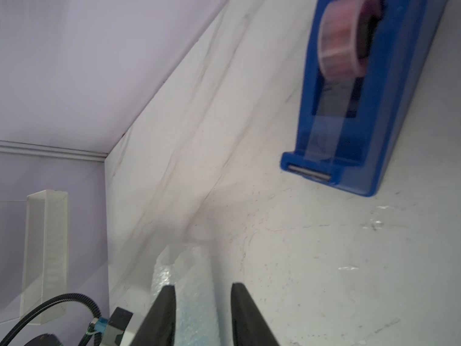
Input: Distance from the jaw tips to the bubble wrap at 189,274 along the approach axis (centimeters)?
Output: 11.8 cm or so.
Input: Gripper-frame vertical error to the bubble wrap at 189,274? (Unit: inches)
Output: Go 5.0 in down.
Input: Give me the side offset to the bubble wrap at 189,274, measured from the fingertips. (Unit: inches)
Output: 0.6 in to the left or so.
